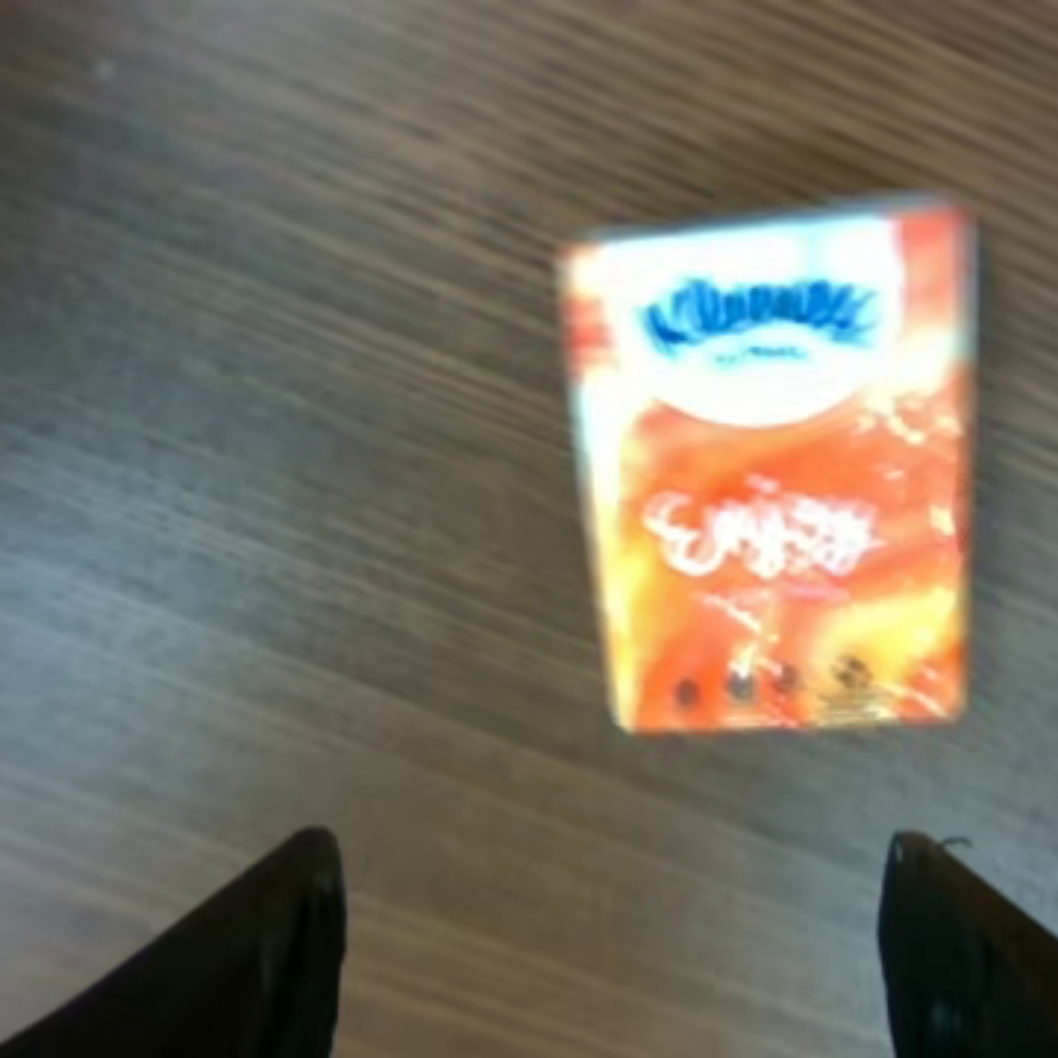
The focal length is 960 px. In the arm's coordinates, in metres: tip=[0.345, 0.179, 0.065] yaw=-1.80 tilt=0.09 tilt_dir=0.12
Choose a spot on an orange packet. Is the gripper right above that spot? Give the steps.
Orange packet: pixel (768, 327)
Spot straight below the gripper: (622, 651)
Gap right in the picture ≈ 0.019 m
Gap up in the picture ≈ 0.047 m
Picture right, in the arm's axes = (cos(yaw), sin(yaw)) = (cos(-1.80), sin(-1.80)) = (-0.227, -0.974)
Picture up, in the arm's axes = (-sin(yaw), cos(yaw)) = (0.974, -0.227)
Move = gap right × picture right + gap up × picture up = 0.019 × (-0.227, -0.974) + 0.047 × (0.974, -0.227) = (0.041, -0.029) m
New position = tip + move = (0.345, 0.179) + (0.041, -0.029) = (0.386, 0.150) m
Length of the move = √(0.041² + (-0.029)²) = 0.050 m
Lined up (within 0.02 m)? 0.050 ≥ 0.02, so no
